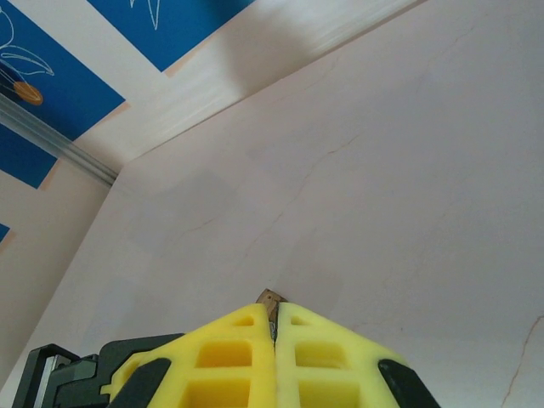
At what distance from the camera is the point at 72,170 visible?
0.861m

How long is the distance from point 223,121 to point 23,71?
441 mm

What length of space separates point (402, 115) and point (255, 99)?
1.053 ft

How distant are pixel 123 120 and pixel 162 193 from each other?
24.5cm

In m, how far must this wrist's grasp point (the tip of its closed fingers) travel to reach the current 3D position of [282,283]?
0.248

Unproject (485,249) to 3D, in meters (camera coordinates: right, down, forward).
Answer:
(0.155, 0.033, 0.239)

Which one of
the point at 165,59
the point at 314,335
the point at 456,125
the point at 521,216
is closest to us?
the point at 314,335

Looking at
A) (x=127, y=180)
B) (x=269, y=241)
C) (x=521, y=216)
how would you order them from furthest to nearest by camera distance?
1. (x=127, y=180)
2. (x=269, y=241)
3. (x=521, y=216)

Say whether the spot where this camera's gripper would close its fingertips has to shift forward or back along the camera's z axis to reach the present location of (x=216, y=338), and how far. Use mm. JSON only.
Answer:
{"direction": "back", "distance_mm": 22}

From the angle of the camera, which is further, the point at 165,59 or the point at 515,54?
the point at 165,59

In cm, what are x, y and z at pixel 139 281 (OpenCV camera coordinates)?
(-20.1, 12.0, 51.2)

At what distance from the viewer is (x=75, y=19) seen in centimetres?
57.9

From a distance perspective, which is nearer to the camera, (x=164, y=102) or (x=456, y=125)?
(x=456, y=125)

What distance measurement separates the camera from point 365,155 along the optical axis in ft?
1.194

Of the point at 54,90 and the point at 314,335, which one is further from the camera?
the point at 54,90

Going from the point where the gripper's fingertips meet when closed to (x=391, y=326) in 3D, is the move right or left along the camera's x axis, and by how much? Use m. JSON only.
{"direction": "right", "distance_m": 0.090}

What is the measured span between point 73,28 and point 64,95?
18.5 cm

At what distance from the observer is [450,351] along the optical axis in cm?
21.8

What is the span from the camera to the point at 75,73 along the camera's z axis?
67.3 cm

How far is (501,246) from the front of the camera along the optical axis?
0.234 metres

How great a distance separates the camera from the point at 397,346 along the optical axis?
0.787ft

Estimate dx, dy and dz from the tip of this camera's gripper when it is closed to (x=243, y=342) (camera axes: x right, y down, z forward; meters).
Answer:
(-0.007, -0.004, -0.022)

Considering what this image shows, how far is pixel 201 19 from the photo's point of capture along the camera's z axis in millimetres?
543

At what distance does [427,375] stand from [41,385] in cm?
22.1

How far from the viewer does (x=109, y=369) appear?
143 mm

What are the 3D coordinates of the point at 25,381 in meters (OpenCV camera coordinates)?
(-0.111, 0.080, 0.150)

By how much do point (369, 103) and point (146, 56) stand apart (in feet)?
1.427
